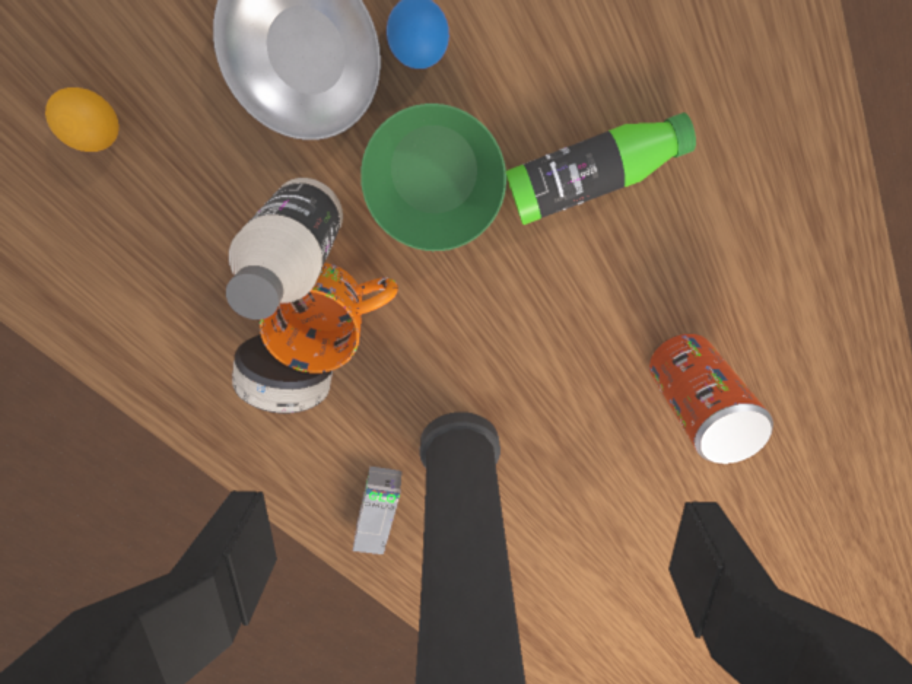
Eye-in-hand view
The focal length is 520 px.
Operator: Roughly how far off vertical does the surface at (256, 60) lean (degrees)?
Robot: 61
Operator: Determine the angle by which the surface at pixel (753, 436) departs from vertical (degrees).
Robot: 90
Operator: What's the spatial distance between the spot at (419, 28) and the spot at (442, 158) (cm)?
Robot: 10
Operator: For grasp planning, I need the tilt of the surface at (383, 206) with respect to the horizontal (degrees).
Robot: 63
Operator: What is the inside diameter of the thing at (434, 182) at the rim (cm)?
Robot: 11
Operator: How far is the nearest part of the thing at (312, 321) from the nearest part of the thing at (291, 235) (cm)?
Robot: 1
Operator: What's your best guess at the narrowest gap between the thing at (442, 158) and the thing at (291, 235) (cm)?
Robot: 3
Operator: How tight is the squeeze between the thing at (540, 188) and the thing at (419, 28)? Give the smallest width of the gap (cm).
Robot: 9
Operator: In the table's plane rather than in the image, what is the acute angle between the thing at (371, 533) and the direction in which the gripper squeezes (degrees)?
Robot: 76
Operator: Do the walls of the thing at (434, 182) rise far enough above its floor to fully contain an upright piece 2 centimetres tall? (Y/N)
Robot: Y.
